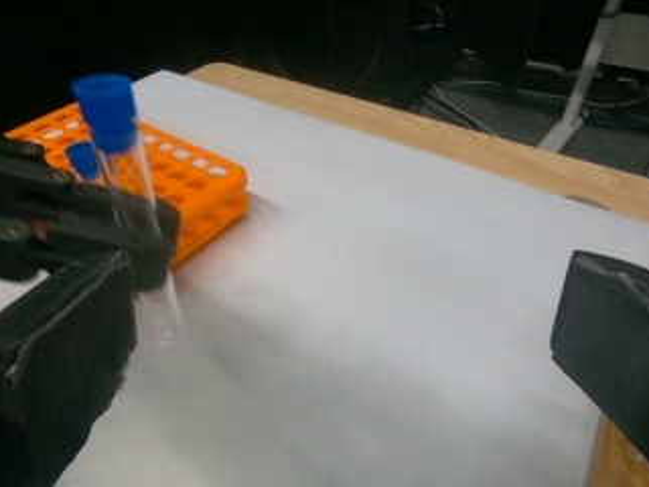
1. For this image, determine the depth of the spot at 394,136. (Unit: centimeters) Leave out the unit.
49
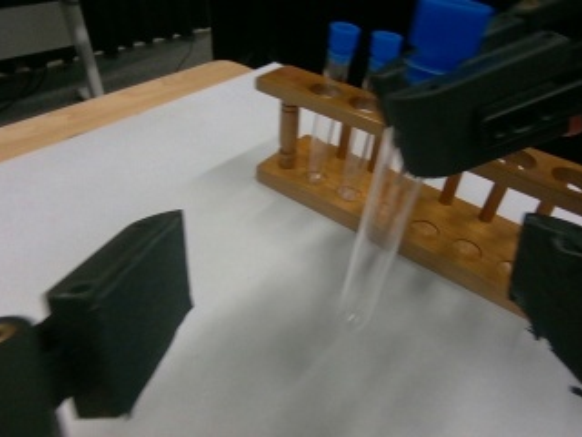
2. For this image, determine the depth of the spot at 10,283. (Unit: centimeters) Leave out the unit.
23
